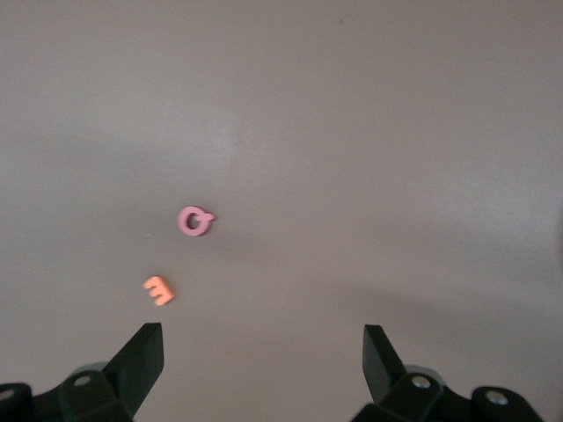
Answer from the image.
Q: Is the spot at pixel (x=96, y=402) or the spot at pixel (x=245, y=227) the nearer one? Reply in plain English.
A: Closer: the spot at pixel (x=96, y=402)
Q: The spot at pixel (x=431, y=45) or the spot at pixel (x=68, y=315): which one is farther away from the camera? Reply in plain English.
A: The farther one is the spot at pixel (x=68, y=315).
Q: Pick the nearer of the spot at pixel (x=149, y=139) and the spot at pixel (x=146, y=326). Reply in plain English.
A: That would be the spot at pixel (x=146, y=326).
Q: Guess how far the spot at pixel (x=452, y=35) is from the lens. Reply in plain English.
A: Its depth is about 13 inches.
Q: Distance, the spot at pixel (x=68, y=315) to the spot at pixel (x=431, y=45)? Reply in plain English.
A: That's roughly 20 inches.
